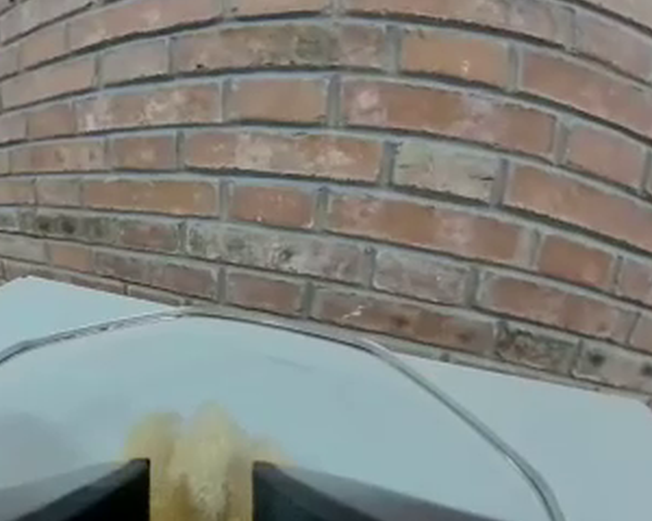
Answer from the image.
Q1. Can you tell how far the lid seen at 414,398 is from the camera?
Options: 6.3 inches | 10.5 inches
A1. 10.5 inches

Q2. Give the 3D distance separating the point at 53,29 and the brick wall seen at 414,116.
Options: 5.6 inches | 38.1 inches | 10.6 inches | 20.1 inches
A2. 20.1 inches

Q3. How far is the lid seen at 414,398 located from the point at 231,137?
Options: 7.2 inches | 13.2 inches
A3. 13.2 inches

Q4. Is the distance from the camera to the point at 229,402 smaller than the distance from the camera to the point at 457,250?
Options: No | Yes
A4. Yes

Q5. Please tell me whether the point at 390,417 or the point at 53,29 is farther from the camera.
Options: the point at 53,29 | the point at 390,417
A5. the point at 53,29

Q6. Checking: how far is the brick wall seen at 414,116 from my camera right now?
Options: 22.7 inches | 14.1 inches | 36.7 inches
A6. 14.1 inches

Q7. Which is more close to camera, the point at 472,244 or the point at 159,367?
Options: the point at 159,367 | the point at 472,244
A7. the point at 159,367

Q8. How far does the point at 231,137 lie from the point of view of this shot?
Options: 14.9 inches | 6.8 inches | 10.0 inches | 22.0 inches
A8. 14.9 inches

